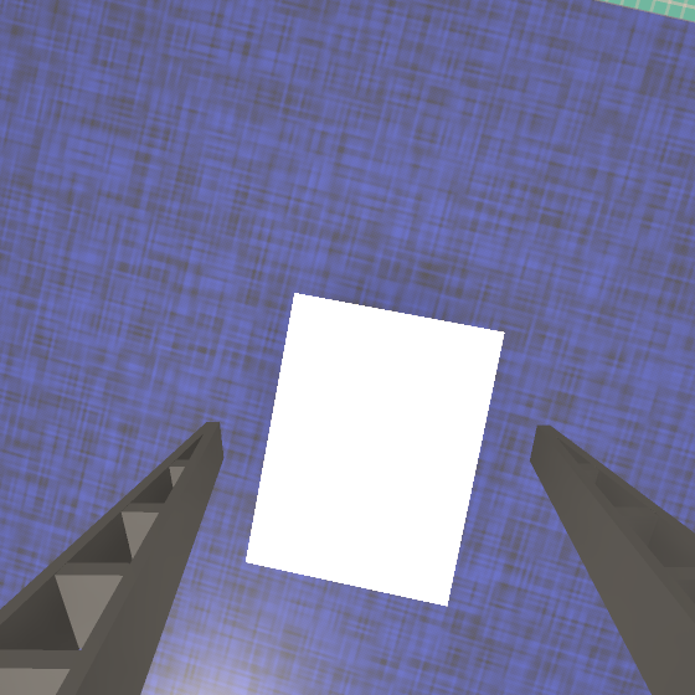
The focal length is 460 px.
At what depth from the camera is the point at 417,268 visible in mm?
181

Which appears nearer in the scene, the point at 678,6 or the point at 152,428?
the point at 152,428

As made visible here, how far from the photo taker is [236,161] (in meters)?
0.18

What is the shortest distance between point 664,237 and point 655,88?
0.06 meters

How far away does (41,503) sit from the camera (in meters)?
0.20

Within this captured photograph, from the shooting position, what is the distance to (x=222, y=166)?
184mm

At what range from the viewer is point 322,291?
0.604 feet

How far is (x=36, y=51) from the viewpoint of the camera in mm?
186

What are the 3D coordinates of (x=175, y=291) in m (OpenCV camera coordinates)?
(-0.070, -0.023, 0.188)

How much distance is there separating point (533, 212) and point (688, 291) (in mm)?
66

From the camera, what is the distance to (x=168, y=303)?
18.8 centimetres

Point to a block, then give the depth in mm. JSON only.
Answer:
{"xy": [372, 447], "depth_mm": 126}

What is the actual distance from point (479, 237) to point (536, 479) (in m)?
0.10

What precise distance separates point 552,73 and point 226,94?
0.13m

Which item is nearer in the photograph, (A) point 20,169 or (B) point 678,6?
(A) point 20,169

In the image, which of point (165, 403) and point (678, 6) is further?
point (678, 6)

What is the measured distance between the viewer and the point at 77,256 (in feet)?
0.62

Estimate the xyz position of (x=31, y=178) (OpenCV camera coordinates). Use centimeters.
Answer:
(-13.0, -7.0, 18.9)
